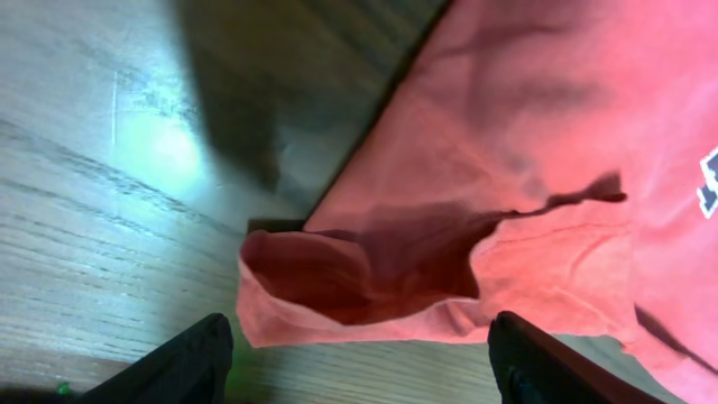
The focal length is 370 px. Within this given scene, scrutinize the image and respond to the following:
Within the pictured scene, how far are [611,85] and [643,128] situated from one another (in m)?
0.03

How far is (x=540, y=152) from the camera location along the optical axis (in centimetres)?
14.9

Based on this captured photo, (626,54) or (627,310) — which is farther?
(627,310)

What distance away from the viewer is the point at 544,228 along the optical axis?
16.7 cm

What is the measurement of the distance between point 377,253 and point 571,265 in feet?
0.34

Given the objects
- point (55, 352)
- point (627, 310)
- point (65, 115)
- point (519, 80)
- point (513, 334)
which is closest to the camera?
point (513, 334)

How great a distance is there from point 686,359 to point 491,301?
212 mm

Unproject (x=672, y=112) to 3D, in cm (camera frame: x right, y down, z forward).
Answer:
(13.2, -3.8, 15.3)

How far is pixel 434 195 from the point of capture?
14.8cm

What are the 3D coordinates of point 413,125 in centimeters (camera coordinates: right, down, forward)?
(1.9, -2.8, 13.0)

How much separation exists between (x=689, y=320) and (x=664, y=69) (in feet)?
0.69

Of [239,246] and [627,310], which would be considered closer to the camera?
[239,246]

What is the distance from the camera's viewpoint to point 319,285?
0.485ft

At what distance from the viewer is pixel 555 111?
5.54 inches

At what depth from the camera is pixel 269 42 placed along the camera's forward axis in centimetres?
10.8

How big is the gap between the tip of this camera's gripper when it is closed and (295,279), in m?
0.06

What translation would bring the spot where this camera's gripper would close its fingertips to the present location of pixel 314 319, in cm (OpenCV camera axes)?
(-1.7, 1.2, 4.8)

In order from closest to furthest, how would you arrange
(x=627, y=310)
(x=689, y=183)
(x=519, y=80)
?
(x=519, y=80) < (x=689, y=183) < (x=627, y=310)

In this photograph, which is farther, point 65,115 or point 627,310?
point 627,310

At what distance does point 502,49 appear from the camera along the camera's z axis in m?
0.12

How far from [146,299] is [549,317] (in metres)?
0.20

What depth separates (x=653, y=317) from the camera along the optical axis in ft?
0.79

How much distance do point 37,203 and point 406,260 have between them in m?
0.14

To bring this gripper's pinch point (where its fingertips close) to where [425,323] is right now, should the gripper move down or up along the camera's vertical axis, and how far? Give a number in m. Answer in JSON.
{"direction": "down", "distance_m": 0.022}

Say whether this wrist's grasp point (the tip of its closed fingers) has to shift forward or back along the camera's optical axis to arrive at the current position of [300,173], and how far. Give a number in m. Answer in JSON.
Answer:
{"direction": "forward", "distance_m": 0.038}

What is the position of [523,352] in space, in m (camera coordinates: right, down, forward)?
(0.035, 0.033, 0.078)

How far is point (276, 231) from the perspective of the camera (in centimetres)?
14.4
